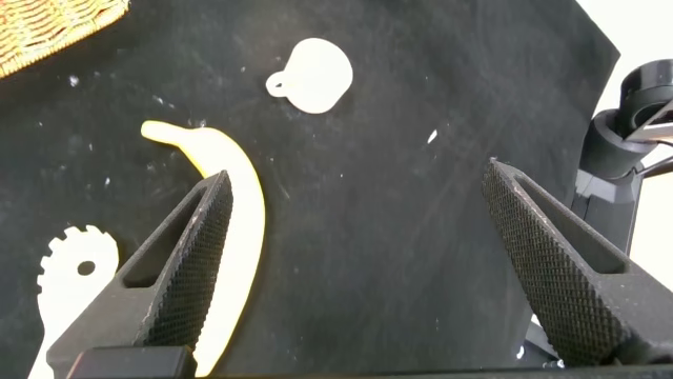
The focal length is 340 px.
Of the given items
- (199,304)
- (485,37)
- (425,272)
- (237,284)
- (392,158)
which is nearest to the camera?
(199,304)

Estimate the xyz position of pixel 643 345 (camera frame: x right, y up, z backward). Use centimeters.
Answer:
(5.7, -2.9, -6.1)

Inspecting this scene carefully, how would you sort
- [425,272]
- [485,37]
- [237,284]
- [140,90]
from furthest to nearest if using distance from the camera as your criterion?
1. [485,37]
2. [425,272]
3. [140,90]
4. [237,284]

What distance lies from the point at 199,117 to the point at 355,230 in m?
0.158

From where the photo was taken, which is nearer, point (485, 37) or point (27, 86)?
point (27, 86)

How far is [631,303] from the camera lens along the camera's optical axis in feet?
0.221

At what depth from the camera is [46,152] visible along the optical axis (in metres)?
0.222

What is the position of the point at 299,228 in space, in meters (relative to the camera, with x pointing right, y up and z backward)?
(-0.025, -0.033, -0.274)

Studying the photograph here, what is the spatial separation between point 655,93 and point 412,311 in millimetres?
414

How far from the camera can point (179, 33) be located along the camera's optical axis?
286 mm

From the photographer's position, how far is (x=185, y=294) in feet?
0.269

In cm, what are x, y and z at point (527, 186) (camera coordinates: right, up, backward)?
(5.8, 0.0, -9.9)

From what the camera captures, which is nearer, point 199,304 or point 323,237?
point 199,304

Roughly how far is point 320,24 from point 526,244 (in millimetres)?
324

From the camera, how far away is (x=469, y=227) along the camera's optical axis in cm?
34.6

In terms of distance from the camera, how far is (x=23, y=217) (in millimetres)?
207

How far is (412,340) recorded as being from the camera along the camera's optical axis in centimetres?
28.2

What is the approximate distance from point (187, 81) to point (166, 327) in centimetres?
24.8

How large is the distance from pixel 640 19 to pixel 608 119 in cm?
29.3

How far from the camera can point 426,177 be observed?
34.4 centimetres

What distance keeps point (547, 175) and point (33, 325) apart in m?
0.511

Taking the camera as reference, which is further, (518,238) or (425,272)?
(425,272)

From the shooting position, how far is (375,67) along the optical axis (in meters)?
0.363
